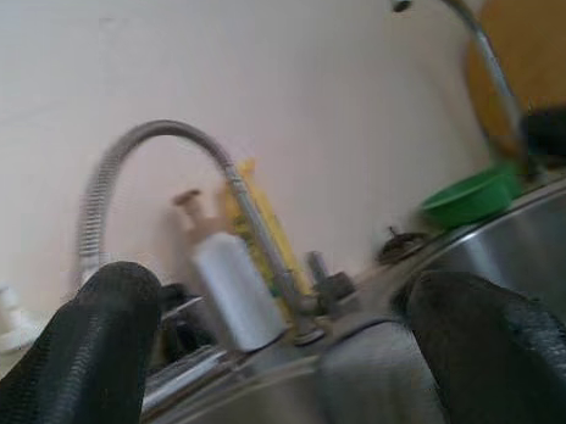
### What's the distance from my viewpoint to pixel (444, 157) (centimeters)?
81.9

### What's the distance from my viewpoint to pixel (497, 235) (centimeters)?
62.2

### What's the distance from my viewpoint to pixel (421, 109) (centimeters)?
82.2

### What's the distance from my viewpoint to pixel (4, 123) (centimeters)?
52.1

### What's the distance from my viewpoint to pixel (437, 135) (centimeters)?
82.2

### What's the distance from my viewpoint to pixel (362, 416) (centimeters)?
38.4

